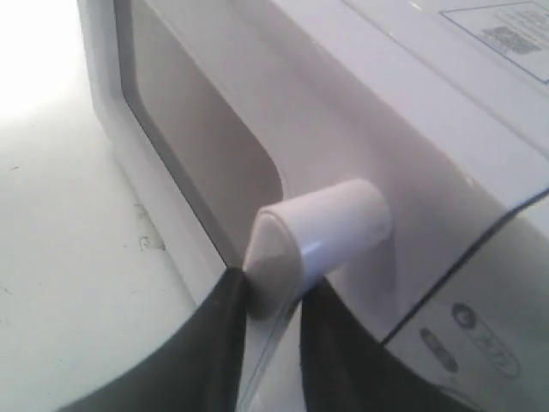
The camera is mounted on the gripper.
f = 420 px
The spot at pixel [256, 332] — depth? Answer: 11.5 cm
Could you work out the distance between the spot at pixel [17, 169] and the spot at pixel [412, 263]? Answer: 36.5 cm
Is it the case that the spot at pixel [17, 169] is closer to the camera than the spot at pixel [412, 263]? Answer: no
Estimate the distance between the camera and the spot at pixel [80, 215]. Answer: 34.4 cm
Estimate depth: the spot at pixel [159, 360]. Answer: 7.2 cm
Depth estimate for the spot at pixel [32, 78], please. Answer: 43.8 cm
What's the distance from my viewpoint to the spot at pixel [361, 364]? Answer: 7.3 cm
